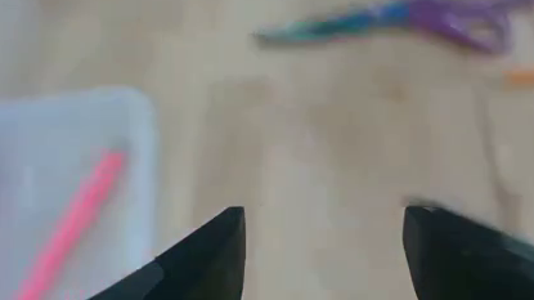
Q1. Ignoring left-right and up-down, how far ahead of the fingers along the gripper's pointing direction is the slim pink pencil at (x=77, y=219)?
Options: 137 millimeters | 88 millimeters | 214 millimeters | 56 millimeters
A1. 137 millimeters

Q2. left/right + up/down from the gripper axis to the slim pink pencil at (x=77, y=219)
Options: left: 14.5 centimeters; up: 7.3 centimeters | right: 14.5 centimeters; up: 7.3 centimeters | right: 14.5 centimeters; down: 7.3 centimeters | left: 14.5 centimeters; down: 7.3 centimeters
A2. left: 14.5 centimeters; down: 7.3 centimeters

